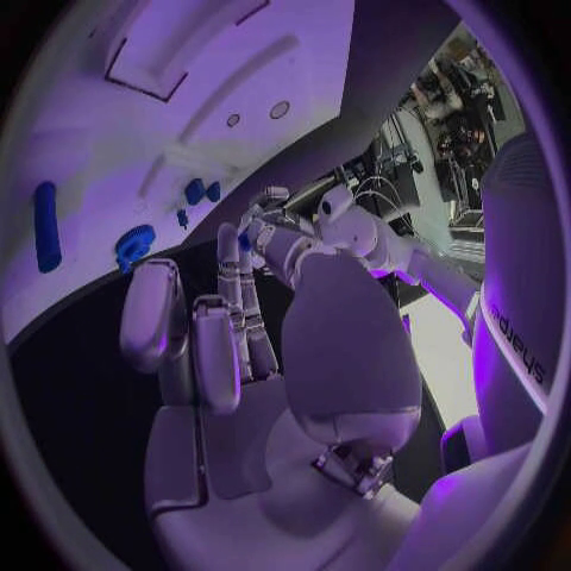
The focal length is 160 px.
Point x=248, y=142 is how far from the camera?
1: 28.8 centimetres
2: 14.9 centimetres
2
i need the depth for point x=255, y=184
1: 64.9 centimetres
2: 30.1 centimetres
2
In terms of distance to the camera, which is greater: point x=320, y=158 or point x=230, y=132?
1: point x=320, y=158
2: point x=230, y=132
1
